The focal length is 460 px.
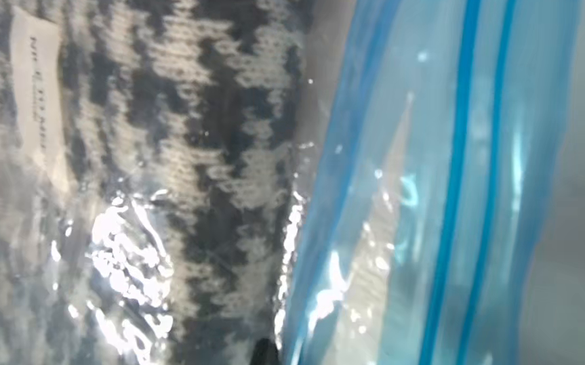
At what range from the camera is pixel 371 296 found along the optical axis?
4.78 inches

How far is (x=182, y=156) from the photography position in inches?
3.83

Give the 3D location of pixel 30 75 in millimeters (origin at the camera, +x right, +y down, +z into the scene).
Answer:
(-82, -32, 136)

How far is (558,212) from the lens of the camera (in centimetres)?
8.9

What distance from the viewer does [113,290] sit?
120mm

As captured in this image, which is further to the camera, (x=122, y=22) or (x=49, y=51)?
(x=49, y=51)

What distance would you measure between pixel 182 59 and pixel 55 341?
0.106 meters

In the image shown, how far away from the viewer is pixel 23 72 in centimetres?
14.0

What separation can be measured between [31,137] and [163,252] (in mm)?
73

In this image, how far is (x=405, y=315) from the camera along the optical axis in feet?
0.382

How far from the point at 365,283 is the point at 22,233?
0.119 metres

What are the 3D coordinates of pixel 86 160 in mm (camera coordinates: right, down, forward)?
(-56, -6, 122)

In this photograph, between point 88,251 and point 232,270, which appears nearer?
point 232,270

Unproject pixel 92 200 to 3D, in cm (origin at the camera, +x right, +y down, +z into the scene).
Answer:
(-5.4, 0.4, 12.3)

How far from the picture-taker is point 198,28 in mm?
90

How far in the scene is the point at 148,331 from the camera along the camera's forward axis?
0.363 feet

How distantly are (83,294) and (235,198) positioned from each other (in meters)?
0.063

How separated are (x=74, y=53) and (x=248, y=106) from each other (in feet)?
0.188

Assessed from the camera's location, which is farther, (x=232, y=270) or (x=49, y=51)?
(x=49, y=51)

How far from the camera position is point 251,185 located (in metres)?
0.100

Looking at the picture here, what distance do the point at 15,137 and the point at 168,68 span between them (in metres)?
0.089
